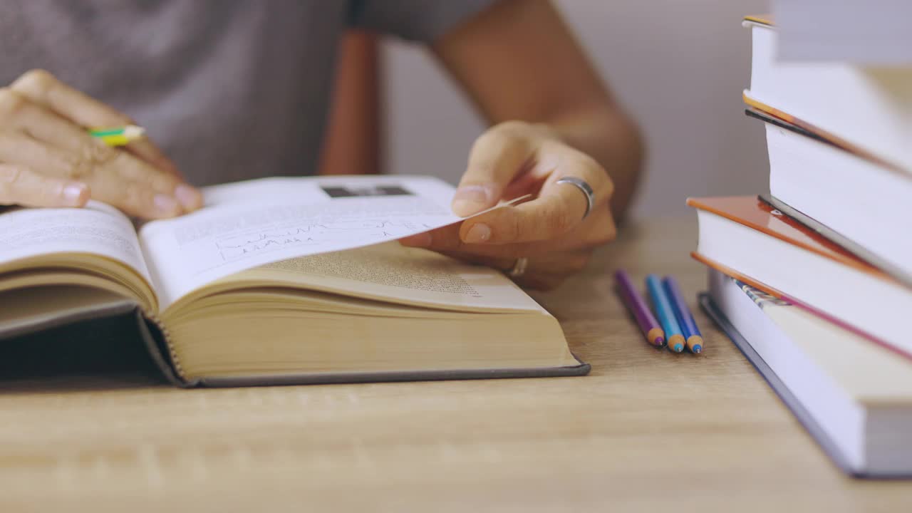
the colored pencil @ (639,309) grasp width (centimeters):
0.8
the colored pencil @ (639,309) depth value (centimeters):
51.2
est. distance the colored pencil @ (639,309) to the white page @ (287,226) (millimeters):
165
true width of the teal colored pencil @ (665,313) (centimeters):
0.9
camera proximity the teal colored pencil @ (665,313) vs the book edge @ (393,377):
book edge
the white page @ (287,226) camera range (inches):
18.5
